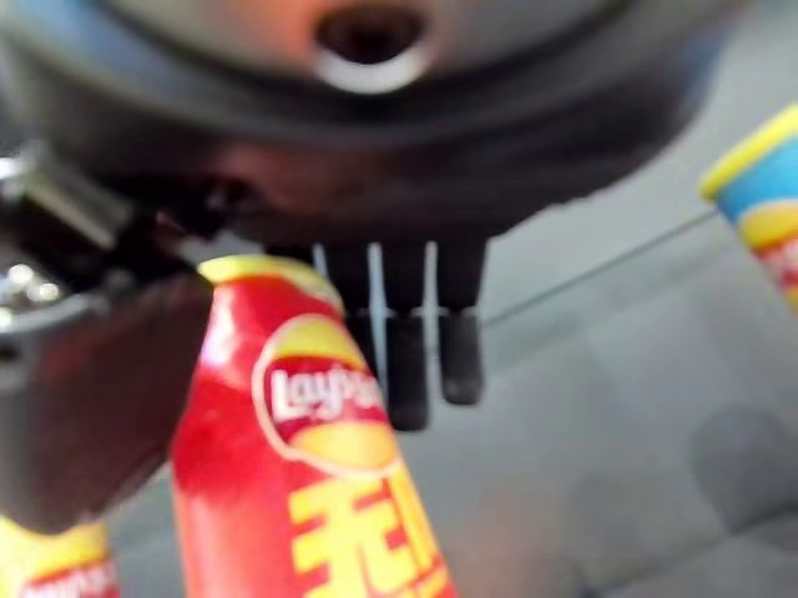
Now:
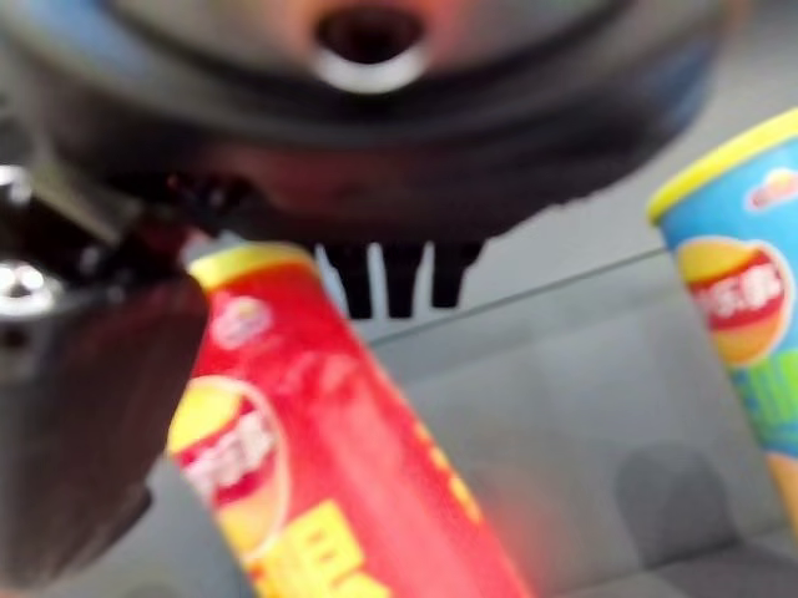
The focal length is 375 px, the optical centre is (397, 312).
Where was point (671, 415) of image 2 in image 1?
[728, 379]
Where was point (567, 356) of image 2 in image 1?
[615, 339]
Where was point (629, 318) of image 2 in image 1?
[667, 292]
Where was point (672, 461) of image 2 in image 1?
[739, 424]
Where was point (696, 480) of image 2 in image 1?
[766, 439]
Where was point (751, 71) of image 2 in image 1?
[734, 42]
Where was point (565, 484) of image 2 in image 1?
[638, 464]
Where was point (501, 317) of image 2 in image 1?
[542, 310]
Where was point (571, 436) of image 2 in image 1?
[634, 416]
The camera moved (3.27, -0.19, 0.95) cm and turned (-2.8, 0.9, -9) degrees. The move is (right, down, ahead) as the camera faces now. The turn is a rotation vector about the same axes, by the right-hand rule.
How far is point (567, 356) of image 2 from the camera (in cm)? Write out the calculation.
Same point in image 1: (615, 339)
Lens distortion: small
Without the rotation = (615, 339) rotated by (2.8, -0.9, 9) degrees = (601, 353)
Parallax in x = 601 - 567 = 34 px
Pixels from centre = 601 - 397 = 204 px
Depth = (focal length * move right - pixels from centre * move ahead) / parallax = (375 * 3.27 - 204 * 0.95) / 34 = (1226.25 - 193.8) / 34 = 1032.45 / 34 = 30.4 cm
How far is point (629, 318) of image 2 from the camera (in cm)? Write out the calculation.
Same point in image 1: (667, 292)
Lens distortion: small
Without the rotation = (667, 292) rotated by (2.8, -0.9, 9) degrees = (660, 316)
Parallax in x = 660 - 629 = 31 px
Pixels from centre = 660 - 397 = 263 px
Depth = (focal length * move right - pixels from centre * move ahead) / parallax = (375 * 3.27 - 263 * 0.95) / 31 = (1226.25 - 249.85) / 31 = 976.4 / 31 = 31.5 cm
